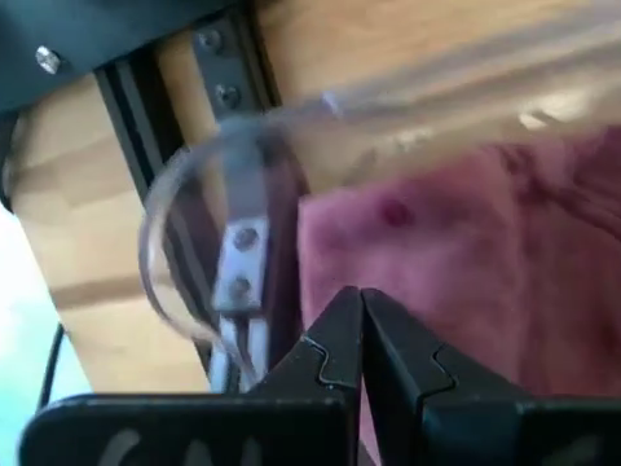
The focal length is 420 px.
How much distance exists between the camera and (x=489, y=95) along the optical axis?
15.4 cm

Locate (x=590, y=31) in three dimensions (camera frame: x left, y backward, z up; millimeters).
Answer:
(-95, -137, 68)

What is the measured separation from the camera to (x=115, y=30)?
175mm

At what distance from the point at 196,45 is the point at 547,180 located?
0.149 meters

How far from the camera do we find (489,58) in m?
0.151

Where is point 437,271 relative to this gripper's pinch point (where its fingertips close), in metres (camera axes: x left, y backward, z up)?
(-0.031, -0.041, 0.006)

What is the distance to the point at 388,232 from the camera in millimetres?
152

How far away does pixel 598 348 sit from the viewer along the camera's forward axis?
0.154 metres

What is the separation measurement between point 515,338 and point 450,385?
11.0cm

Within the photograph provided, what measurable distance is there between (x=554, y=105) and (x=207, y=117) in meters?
0.143

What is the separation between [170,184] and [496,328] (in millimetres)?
152

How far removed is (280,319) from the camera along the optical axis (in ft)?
0.470

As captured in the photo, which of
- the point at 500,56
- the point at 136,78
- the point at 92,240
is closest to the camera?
the point at 500,56

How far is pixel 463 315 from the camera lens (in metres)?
0.149

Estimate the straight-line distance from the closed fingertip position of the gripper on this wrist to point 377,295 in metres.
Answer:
0.012

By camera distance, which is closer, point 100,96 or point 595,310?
point 595,310

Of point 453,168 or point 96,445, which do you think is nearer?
point 96,445

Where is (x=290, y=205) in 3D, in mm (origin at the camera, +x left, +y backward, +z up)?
(8, -169, 11)

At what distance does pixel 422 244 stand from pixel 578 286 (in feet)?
0.211

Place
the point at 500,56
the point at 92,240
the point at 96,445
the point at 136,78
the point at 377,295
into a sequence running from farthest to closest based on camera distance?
the point at 92,240 > the point at 136,78 > the point at 500,56 > the point at 377,295 > the point at 96,445

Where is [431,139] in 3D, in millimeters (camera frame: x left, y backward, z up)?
(-49, -167, 38)

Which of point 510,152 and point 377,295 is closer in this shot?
point 377,295

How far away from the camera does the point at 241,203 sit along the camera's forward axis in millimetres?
162

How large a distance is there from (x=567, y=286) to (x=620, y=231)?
0.090 feet

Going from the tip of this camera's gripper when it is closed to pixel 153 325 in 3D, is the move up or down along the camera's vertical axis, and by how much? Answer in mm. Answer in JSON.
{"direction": "down", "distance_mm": 35}

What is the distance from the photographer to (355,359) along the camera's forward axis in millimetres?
68

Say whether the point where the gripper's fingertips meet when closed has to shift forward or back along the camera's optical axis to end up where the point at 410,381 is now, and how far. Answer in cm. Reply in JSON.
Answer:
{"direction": "back", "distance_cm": 4.6}
